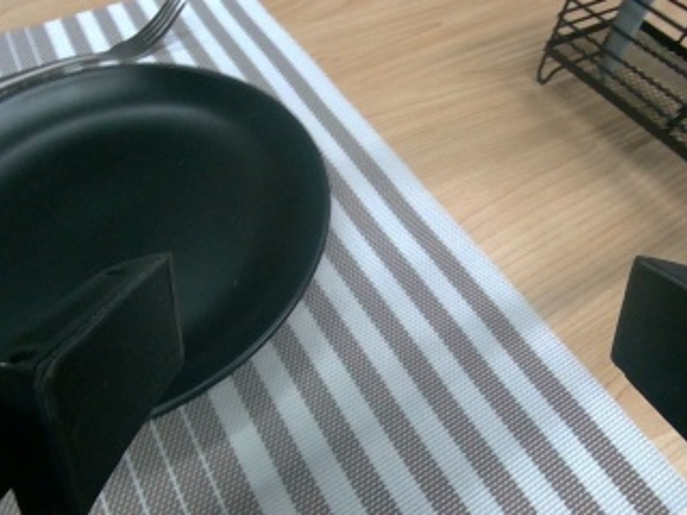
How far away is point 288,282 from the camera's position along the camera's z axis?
0.20 m

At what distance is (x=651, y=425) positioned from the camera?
0.20 meters

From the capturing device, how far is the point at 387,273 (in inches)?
9.26

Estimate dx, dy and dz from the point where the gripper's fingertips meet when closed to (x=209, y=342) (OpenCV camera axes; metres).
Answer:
(-0.068, 0.028, 0.082)

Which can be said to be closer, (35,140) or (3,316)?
(3,316)

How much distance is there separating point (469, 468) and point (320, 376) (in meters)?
0.07

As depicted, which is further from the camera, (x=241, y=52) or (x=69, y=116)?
(x=241, y=52)

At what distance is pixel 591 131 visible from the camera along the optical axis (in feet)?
0.96

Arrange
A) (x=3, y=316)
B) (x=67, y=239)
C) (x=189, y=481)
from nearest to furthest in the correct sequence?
(x=189, y=481) < (x=3, y=316) < (x=67, y=239)

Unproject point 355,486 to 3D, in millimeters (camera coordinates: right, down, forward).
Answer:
(5, 90, 183)

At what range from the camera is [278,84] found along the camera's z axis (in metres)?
0.31

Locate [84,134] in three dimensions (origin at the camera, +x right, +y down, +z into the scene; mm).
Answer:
(-145, -69, 264)

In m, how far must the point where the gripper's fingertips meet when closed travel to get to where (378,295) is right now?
0.12

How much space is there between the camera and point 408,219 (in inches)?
9.98

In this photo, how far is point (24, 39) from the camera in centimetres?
33.7

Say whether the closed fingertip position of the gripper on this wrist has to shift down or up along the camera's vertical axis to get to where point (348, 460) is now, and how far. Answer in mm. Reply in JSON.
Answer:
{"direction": "down", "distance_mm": 75}

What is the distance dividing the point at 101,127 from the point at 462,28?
10.40 inches

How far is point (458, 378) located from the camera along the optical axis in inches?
8.12

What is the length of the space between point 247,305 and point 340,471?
0.08 meters

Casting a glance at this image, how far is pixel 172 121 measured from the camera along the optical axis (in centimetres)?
27.4

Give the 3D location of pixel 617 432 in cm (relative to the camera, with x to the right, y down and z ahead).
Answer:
(11.7, 7.5, 19.4)

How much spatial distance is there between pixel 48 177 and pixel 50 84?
53 millimetres

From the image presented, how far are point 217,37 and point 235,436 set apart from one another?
0.28 metres

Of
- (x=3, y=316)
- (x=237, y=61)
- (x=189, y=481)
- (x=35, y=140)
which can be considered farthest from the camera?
(x=237, y=61)

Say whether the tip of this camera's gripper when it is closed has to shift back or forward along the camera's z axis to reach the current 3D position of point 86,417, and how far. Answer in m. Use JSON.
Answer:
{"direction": "back", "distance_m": 0.049}

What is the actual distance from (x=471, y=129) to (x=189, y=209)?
177 millimetres

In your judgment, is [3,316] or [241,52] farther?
[241,52]
